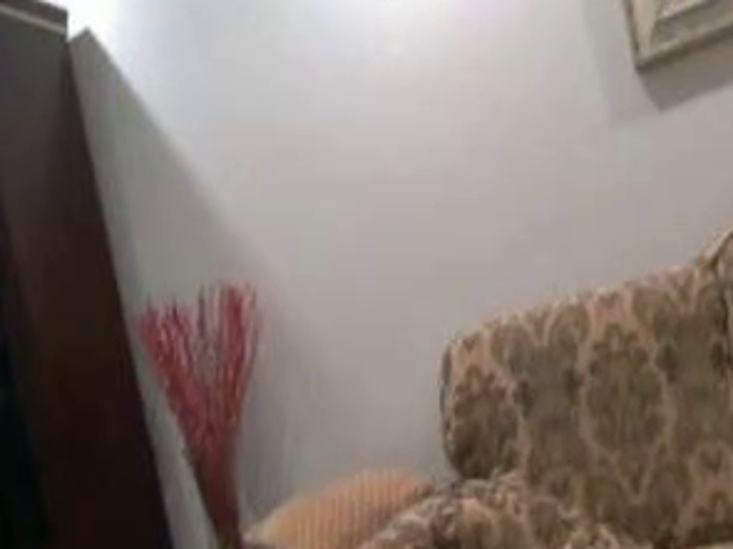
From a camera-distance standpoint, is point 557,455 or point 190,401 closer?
point 557,455

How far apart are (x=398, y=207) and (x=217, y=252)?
0.650m

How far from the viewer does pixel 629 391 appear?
1877mm

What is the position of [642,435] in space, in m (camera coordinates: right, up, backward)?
(0.654, -0.284, -1.843)

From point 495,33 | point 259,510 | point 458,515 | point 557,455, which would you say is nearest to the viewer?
point 458,515

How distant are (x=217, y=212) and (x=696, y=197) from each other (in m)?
1.501

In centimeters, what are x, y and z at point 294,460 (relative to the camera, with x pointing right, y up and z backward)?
(-23.1, -45.5, -263.8)

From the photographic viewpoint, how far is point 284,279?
264.7cm

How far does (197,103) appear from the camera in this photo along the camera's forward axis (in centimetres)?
277.6

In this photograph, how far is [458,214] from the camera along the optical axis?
239.9cm

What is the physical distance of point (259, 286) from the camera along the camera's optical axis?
268.5 centimetres

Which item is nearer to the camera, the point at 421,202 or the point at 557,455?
the point at 557,455

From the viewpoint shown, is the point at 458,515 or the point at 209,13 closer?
the point at 458,515

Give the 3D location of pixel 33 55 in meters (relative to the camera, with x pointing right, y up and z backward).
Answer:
(-1.044, 0.507, -2.787)

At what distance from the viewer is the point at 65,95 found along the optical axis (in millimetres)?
2889

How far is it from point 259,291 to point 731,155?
1.463 metres

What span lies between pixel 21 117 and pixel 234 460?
1.021 metres

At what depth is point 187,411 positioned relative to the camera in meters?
2.547

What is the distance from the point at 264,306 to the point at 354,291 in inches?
12.65

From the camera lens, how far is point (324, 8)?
2.578 meters

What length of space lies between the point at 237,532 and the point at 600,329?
1249mm

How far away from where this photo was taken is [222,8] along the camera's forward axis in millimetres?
2733

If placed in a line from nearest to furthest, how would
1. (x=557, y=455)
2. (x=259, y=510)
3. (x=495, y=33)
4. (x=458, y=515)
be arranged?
(x=458, y=515), (x=557, y=455), (x=495, y=33), (x=259, y=510)
